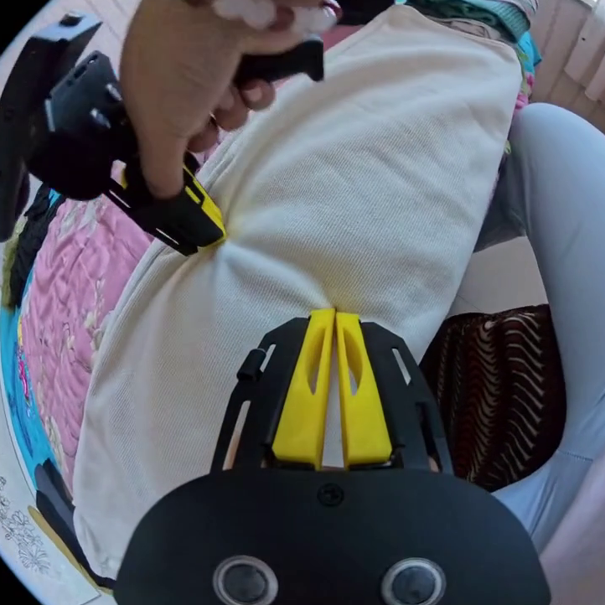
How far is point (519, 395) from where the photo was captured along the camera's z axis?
0.645ft

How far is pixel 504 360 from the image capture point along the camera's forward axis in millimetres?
225

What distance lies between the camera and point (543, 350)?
19.2 cm

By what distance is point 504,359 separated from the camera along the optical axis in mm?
226

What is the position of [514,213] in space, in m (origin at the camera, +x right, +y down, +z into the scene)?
(0.353, -0.160, 0.280)

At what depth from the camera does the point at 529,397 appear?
185mm

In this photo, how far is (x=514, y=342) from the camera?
0.219 metres

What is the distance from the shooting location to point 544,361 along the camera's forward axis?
0.614 ft

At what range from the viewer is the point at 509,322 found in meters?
0.229

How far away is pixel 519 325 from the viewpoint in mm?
220
